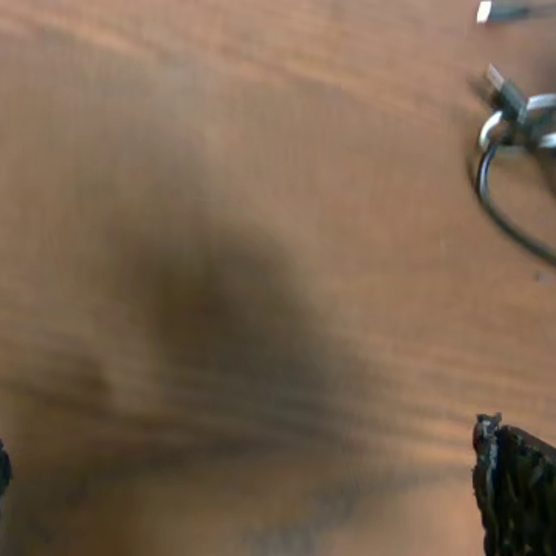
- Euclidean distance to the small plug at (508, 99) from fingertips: 26 cm
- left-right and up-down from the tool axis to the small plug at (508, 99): 14 cm right; 4 cm up
